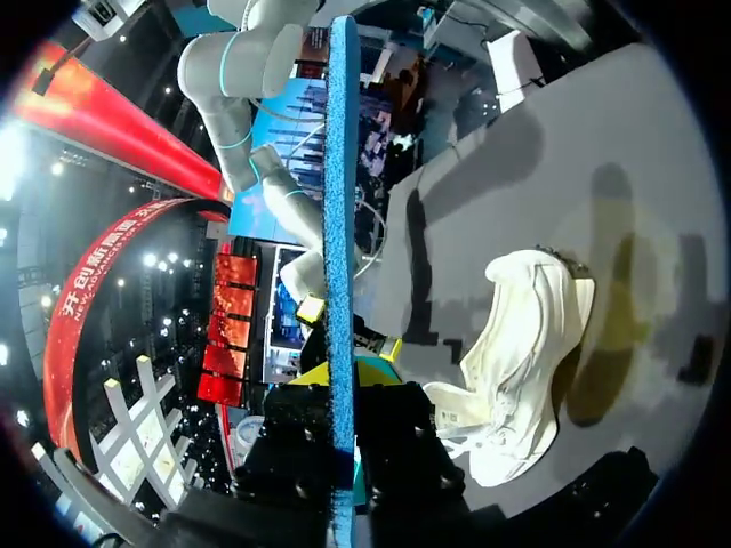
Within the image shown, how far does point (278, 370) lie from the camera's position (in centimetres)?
643.6

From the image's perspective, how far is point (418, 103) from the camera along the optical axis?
2.670 m

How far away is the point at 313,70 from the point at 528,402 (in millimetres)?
5904

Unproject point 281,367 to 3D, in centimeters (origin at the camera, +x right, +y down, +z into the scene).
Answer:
(-220.4, 274.4, 646.0)

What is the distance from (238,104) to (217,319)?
7.062m

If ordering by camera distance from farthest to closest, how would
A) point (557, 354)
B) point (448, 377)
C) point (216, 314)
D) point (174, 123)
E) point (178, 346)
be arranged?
point (216, 314) > point (178, 346) > point (174, 123) > point (448, 377) > point (557, 354)

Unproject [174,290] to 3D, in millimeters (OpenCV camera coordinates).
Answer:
(-4698, 449, 4916)

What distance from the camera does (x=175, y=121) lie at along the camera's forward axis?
3.628 meters

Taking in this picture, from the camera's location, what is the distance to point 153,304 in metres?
4.125

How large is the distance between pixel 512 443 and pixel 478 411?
2.27 inches

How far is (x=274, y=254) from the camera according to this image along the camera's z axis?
6.536 meters

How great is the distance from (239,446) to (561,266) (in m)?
6.200

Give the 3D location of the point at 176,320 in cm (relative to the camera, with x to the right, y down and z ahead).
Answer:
(-481.3, 125.8, 505.2)

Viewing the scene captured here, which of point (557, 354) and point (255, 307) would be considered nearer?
point (557, 354)

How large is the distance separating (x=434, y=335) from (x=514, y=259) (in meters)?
0.346

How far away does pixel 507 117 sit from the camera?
0.293 meters

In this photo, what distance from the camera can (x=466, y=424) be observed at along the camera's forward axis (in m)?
0.193

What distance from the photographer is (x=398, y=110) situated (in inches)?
116.35

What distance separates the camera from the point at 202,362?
5812 mm

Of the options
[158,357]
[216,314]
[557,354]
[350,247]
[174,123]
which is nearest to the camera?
[350,247]

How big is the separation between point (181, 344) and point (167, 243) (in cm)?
282.8

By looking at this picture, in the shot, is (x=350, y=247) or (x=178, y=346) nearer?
(x=350, y=247)

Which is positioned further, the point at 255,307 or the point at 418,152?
the point at 255,307
